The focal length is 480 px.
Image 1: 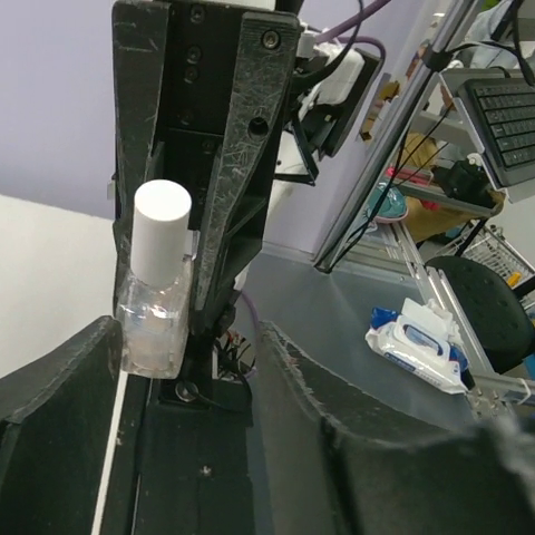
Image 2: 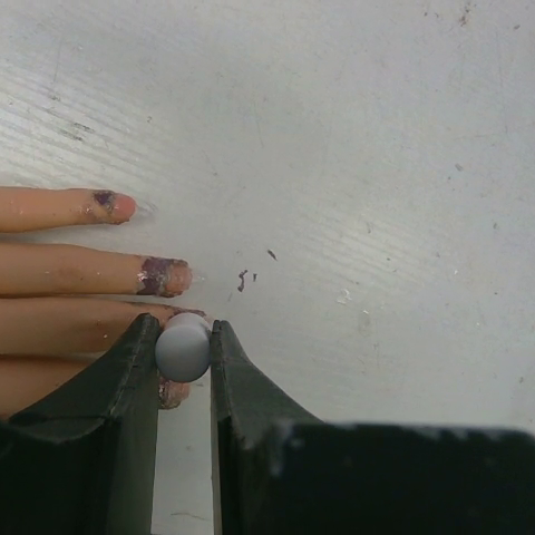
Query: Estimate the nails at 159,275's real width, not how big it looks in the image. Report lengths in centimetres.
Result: It measures about 1.3 cm.
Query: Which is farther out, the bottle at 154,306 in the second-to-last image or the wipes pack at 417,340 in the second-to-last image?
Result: It would be the wipes pack.
